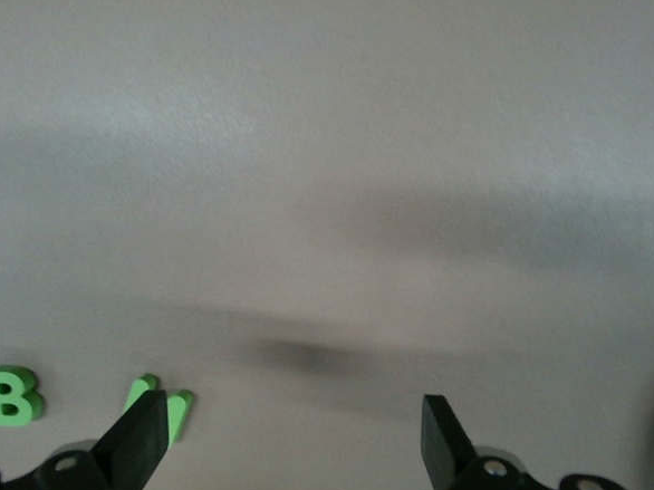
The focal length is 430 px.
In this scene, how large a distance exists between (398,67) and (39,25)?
167 mm

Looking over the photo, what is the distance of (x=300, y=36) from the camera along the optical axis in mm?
192

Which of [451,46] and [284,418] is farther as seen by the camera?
[284,418]

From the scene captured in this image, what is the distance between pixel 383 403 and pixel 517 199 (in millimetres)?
118

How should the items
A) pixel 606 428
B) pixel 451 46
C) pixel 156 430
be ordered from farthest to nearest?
pixel 606 428
pixel 451 46
pixel 156 430

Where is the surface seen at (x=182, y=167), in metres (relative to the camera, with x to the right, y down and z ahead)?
(-0.069, -0.037, 0.205)

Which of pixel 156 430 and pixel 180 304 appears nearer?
pixel 156 430

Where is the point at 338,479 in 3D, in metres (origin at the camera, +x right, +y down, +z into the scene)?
(0.006, 0.124, 0.226)

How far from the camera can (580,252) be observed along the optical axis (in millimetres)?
198

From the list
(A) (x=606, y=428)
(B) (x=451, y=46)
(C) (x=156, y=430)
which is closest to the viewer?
(C) (x=156, y=430)

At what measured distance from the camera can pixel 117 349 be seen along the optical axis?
0.733ft

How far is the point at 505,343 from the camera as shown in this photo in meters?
0.208

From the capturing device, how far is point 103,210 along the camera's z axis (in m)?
0.211

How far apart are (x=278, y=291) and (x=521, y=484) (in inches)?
5.36

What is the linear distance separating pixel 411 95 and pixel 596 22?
3.18 inches

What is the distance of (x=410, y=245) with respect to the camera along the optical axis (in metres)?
0.203

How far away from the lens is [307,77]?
0.194m

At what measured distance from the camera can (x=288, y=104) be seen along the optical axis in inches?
7.75

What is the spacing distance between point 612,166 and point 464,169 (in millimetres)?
64

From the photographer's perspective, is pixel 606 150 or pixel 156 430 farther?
pixel 606 150

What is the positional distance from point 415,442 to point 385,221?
0.115 m

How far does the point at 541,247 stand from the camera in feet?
0.653

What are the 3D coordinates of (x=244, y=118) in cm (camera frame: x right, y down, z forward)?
(-3.8, -5.8, 19.9)
